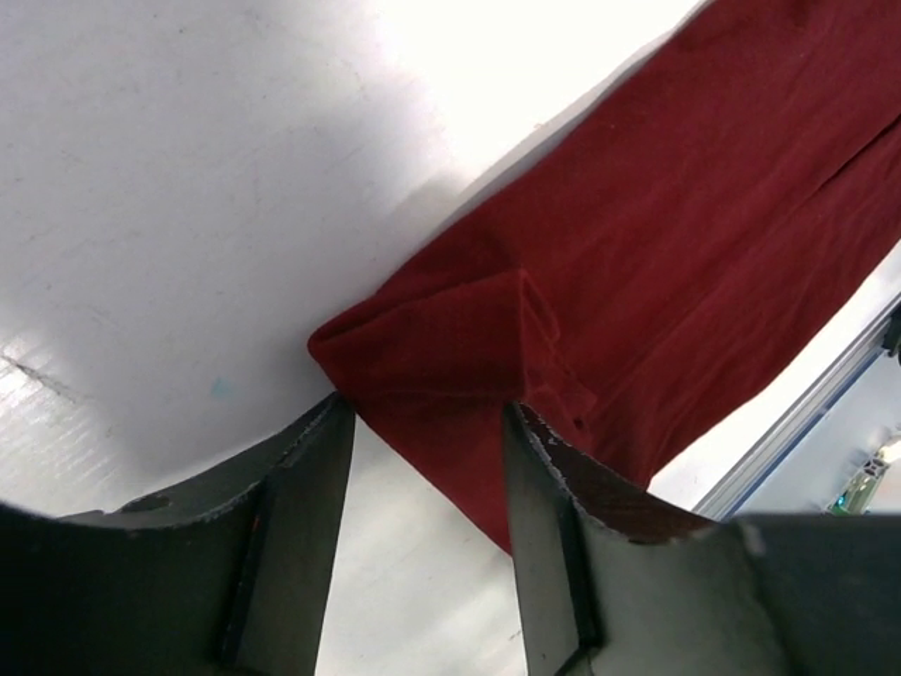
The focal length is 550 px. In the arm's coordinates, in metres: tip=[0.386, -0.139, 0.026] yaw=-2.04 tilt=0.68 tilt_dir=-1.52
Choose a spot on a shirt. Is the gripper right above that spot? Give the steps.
Shirt: at (676, 254)
Going straight down, the gripper lands at: (414, 395)
Error right in the picture ≈ 0.118 m
Error up in the picture ≈ 0.013 m
Picture right, in the arm's axes = (cos(yaw), sin(yaw)) = (cos(-2.04), sin(-2.04)) = (-0.452, -0.892)
Picture up, in the arm's axes = (-sin(yaw), cos(yaw)) = (0.892, -0.452)
Move = error right · picture right + error up · picture up = 0.118 · (-0.452, -0.892) + 0.013 · (0.892, -0.452) = (-0.042, -0.111) m
Goal = tip + move = (0.386, -0.139) + (-0.042, -0.111) = (0.344, -0.250) m
Length of the move = √((-0.042)² + (-0.111)²) = 0.119 m
Lined up (within 0.02 m)? 0.119 ≥ 0.02, so no
